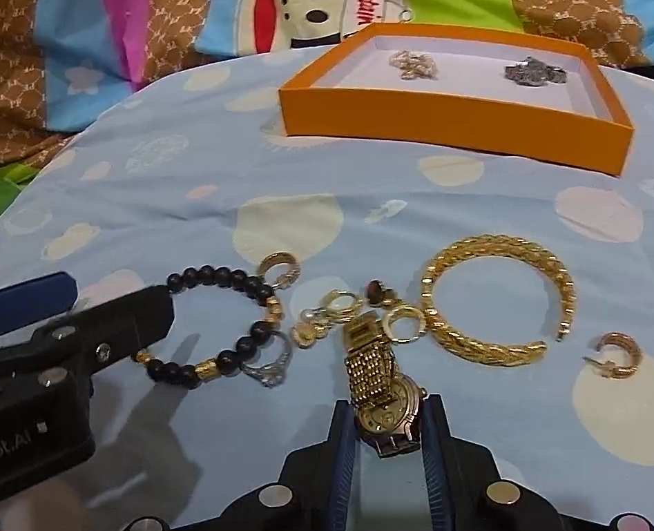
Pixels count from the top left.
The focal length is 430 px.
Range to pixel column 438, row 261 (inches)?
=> 6.4in
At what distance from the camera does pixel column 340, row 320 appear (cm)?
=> 15.5cm
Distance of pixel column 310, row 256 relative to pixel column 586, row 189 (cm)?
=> 14.5cm
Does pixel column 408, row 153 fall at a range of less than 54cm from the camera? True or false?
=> True
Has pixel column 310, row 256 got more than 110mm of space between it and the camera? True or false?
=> True
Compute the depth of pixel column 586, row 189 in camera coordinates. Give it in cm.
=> 19.1cm
